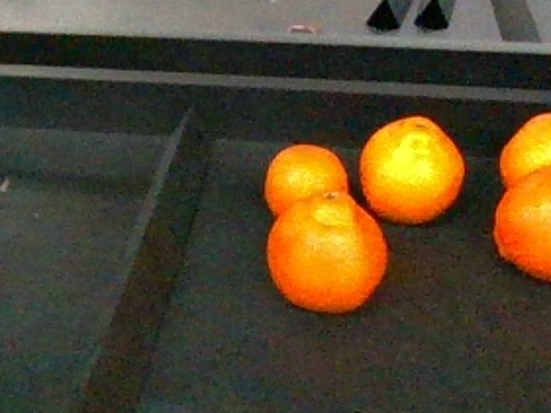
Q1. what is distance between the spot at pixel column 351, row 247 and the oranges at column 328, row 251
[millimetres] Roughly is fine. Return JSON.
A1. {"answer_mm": 19}

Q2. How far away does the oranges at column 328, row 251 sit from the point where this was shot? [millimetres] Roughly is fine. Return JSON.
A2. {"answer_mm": 626}

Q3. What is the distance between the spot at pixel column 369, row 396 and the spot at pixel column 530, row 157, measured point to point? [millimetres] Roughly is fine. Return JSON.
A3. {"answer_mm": 277}

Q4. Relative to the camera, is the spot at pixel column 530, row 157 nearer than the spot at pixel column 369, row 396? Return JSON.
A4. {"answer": false}

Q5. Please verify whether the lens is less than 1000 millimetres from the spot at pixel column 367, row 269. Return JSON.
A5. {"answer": true}

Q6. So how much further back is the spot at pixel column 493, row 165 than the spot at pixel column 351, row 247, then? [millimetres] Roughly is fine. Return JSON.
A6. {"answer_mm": 224}

